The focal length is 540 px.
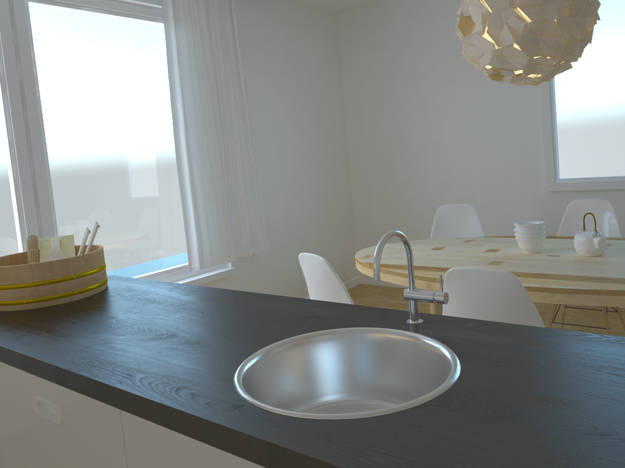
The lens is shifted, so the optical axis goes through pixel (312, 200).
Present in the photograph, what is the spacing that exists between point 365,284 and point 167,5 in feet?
10.6

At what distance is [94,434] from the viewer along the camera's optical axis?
1.05m

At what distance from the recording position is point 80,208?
11.0ft

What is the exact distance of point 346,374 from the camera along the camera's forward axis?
3.79 ft

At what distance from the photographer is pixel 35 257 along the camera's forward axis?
1.88 m

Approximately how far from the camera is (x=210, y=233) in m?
3.88

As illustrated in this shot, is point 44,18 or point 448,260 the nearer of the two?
point 448,260

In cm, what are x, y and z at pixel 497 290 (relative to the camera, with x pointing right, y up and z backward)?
(63, -31, -184)

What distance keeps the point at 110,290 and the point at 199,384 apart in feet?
3.17

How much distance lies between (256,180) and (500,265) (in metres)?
2.22

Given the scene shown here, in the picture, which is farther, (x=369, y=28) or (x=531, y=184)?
(x=369, y=28)

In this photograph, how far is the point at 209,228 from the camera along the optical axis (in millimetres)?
3863

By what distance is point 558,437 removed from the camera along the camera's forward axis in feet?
2.24

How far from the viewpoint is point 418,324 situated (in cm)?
117

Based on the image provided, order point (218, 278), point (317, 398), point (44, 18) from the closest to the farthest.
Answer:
point (317, 398) < point (44, 18) < point (218, 278)

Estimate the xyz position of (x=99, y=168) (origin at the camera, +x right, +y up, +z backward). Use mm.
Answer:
(-1357, 201, -3437)

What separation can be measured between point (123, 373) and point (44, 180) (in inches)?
96.6

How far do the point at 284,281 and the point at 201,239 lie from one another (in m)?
1.04

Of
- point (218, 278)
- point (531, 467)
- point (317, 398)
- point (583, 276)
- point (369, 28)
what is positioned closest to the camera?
point (531, 467)

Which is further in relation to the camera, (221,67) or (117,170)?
(221,67)

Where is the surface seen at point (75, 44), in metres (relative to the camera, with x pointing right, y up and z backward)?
(-1.46, 0.96, -3.34)

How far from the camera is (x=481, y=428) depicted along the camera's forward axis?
72 centimetres

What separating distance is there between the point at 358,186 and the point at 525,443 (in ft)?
15.6
